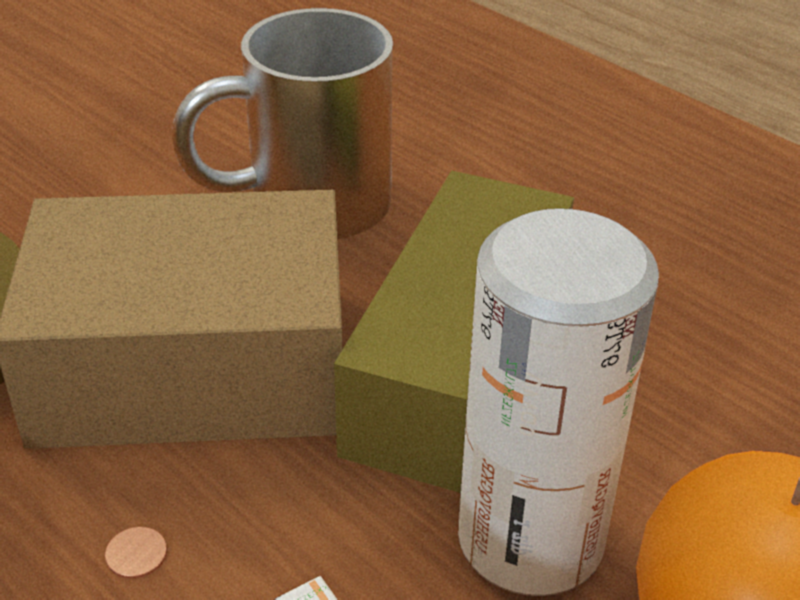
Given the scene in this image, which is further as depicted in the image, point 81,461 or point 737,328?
point 737,328

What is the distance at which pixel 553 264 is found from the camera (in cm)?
34.0

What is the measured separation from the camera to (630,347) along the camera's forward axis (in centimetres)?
34.1

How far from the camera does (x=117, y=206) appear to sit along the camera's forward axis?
1.599 feet

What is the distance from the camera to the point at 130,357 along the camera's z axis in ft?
1.43

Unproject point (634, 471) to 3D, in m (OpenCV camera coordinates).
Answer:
(0.091, 0.067, 0.458)

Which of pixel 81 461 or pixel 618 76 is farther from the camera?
pixel 618 76

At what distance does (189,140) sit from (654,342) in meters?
0.23

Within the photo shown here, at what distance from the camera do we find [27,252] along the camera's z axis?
1.519 ft

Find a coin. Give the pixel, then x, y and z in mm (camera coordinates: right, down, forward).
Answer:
(136, 552), at (-95, 91, 422)

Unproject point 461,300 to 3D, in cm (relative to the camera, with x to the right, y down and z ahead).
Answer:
(2.4, 0.0, 45.7)

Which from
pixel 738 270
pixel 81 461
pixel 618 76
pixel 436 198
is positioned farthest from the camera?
pixel 618 76

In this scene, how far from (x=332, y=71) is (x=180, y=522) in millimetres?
249

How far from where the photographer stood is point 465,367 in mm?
428

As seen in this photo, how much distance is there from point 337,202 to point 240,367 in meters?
0.14

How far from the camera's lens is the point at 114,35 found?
2.374 feet

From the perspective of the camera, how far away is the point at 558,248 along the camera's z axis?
0.35m

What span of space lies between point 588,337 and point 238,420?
0.18m

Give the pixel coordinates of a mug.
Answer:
(307, 113)
